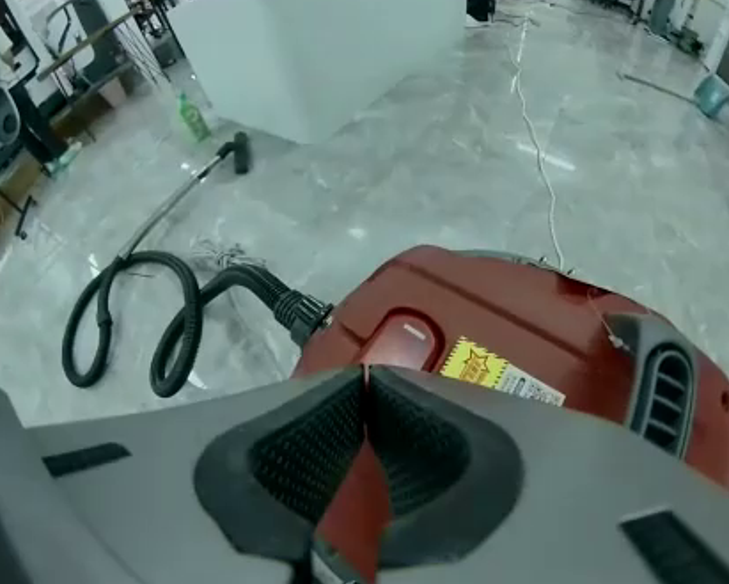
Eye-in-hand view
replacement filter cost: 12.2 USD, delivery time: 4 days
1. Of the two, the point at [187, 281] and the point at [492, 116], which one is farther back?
Farther: the point at [492, 116]
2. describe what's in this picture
A gripper camera looks down at a red vacuum cleaner with a black hose on a shiny grey floor, with a green bottle and a big white block-like object behind it.
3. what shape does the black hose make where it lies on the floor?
It curls into rounded loops.
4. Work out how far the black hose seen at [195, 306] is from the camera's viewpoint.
I'd say 0.551 meters.
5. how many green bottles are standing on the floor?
Just one
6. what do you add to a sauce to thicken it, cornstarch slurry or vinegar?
Cornstarch slurry
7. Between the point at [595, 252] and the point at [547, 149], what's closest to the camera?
The point at [595, 252], by the look of it.
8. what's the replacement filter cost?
The replacement filter costs 12.2 USD.
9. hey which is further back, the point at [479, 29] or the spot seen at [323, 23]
That's the point at [479, 29].
